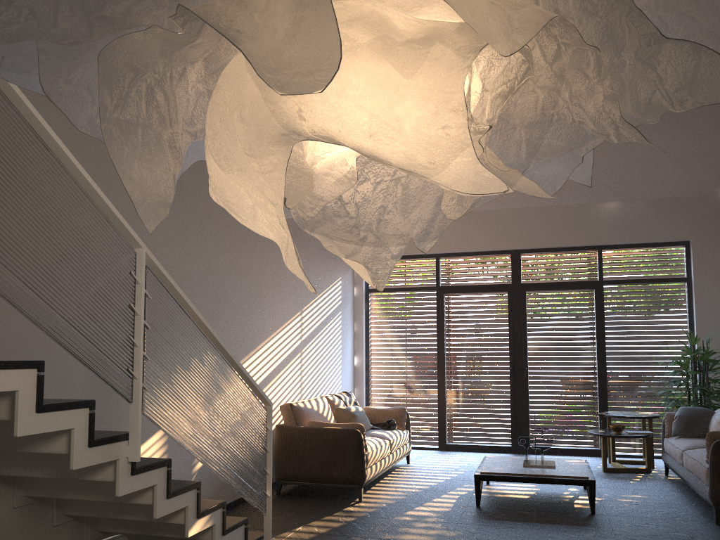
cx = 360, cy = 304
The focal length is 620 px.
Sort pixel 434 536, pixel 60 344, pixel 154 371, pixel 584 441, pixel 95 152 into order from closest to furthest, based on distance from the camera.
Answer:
pixel 60 344 → pixel 154 371 → pixel 95 152 → pixel 434 536 → pixel 584 441

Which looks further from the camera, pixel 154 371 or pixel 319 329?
pixel 319 329

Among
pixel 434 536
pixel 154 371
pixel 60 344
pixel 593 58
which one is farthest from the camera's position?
pixel 434 536

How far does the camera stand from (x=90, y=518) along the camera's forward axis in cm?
388

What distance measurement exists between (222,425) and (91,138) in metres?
2.04

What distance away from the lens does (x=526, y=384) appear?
8835 millimetres

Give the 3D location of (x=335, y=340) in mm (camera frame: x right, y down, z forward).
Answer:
(-345, 503, 8611)

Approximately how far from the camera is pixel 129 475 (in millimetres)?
2901

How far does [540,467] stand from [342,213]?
5.50 metres

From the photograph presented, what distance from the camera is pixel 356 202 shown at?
103cm

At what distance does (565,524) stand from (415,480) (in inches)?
83.6

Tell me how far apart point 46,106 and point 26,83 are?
10.5 feet

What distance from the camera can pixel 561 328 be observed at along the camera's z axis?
8.84 m

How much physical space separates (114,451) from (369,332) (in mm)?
6883

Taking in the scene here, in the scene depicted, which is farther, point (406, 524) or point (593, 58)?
point (406, 524)

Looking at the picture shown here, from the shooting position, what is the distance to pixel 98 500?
326cm

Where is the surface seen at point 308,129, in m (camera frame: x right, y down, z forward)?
(-0.06, -0.20, 0.72)

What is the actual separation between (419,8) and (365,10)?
0.09 meters

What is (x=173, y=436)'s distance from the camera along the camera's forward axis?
316 centimetres

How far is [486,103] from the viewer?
944mm

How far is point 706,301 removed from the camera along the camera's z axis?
819 cm

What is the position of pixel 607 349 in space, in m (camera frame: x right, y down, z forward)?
(3.43, 0.63, 8.64)

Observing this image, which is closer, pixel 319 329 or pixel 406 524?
pixel 406 524
